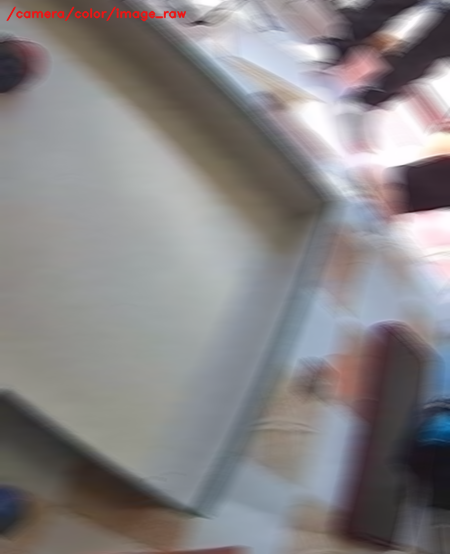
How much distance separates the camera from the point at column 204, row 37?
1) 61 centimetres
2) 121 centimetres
2)
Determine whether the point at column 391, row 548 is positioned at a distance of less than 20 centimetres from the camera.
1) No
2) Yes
1)
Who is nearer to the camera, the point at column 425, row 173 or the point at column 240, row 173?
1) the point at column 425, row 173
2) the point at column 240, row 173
2)
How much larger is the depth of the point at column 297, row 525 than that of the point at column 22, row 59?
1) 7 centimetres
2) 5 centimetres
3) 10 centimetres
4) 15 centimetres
4)
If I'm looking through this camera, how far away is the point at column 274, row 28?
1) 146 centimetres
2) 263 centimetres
1)
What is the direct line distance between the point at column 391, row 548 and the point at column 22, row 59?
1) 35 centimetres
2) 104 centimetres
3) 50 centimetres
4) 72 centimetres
1)
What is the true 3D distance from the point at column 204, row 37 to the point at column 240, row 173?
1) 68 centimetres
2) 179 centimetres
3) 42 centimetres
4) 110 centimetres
4)
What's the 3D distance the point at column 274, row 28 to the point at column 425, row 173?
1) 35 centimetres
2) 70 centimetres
2)
